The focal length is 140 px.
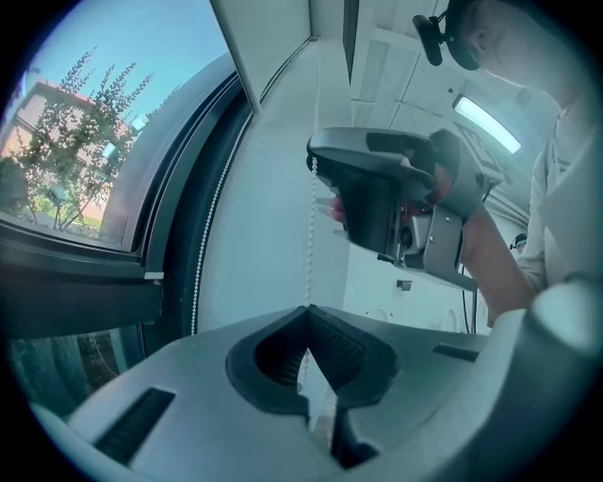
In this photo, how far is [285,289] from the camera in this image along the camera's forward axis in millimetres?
196

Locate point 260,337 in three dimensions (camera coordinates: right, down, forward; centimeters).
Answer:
(-2.2, 5.1, 6.3)

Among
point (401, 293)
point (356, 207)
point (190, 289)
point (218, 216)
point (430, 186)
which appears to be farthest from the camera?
point (401, 293)

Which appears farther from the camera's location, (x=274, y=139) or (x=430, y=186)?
(x=274, y=139)

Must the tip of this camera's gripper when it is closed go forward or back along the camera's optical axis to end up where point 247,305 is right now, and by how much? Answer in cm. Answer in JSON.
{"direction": "forward", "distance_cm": 8.5}

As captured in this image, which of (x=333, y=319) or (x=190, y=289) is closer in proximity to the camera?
(x=333, y=319)

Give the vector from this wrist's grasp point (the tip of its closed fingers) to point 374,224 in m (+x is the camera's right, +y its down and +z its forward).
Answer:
(0.054, -0.066, 0.006)

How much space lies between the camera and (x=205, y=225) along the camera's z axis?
0.661ft

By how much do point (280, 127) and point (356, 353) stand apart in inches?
13.96

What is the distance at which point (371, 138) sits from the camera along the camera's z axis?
0.084 metres

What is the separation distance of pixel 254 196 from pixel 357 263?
1.594 meters

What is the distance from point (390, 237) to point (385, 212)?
23 millimetres

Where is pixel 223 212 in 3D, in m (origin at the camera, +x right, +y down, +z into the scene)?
(-0.137, -0.047, 0.224)

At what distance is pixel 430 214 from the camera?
0.267 feet

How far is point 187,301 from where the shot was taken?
6.68 inches

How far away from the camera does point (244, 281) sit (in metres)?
0.201

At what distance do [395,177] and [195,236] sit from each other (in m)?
0.253

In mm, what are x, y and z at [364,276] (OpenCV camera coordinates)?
(712, 435, 1567)

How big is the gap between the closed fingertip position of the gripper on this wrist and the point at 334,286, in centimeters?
8.2

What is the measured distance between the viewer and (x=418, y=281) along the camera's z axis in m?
1.492

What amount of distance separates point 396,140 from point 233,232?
0.235 meters

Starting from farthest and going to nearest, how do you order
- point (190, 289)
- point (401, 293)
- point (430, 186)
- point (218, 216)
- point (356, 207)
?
point (401, 293) → point (218, 216) → point (190, 289) → point (356, 207) → point (430, 186)

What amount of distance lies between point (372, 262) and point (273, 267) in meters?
1.661

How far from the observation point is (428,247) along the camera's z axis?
8.1 centimetres

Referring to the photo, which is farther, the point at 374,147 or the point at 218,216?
the point at 218,216

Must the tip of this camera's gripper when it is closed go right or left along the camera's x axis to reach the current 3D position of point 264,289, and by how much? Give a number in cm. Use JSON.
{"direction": "left", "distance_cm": 6.5}

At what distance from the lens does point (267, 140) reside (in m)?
0.245
